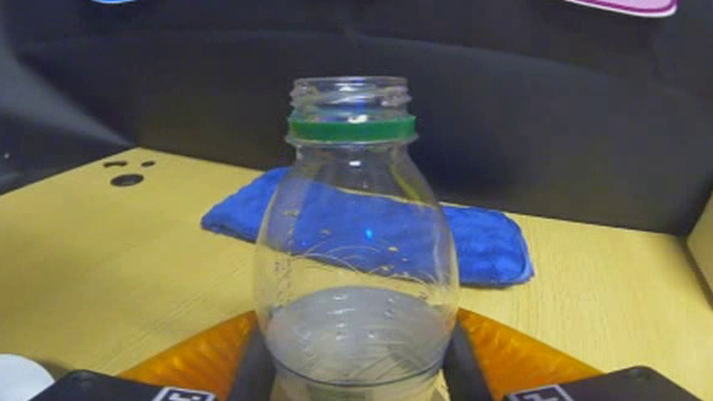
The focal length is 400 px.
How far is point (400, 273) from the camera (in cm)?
10.1
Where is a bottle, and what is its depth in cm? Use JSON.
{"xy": [358, 257], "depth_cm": 10.0}
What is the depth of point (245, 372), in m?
0.098
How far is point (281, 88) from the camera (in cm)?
50.1
